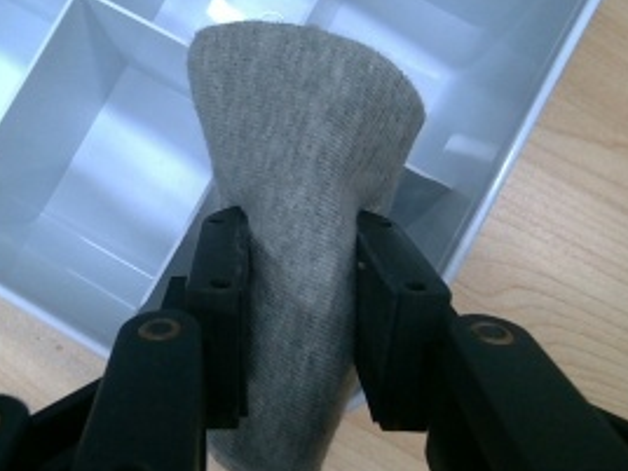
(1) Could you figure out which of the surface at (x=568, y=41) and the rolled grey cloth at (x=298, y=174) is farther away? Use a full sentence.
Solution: From the camera's viewpoint, the farther of the surface at (x=568, y=41) and the rolled grey cloth at (x=298, y=174) is the surface at (x=568, y=41).
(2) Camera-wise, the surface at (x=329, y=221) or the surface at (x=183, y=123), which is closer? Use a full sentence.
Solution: Comparing how far the surface at (x=329, y=221) and the surface at (x=183, y=123) are from the camera, the nearer is the surface at (x=329, y=221).
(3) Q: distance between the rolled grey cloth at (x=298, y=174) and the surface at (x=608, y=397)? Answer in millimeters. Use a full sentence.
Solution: Between the rolled grey cloth at (x=298, y=174) and the surface at (x=608, y=397), the distance is 178 mm.
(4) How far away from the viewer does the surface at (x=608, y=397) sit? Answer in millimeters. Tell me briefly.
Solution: The depth of the surface at (x=608, y=397) is 208 mm.
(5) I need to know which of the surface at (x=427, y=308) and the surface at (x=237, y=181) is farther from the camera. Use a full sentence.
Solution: Seen from the camera, of the surface at (x=427, y=308) and the surface at (x=237, y=181) the further one is the surface at (x=237, y=181).
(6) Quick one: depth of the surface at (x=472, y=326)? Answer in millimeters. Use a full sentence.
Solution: The camera is separated from the surface at (x=472, y=326) by 74 mm.
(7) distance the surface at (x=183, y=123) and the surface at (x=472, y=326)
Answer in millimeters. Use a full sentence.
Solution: The surface at (x=183, y=123) and the surface at (x=472, y=326) sit about 150 mm from each other.
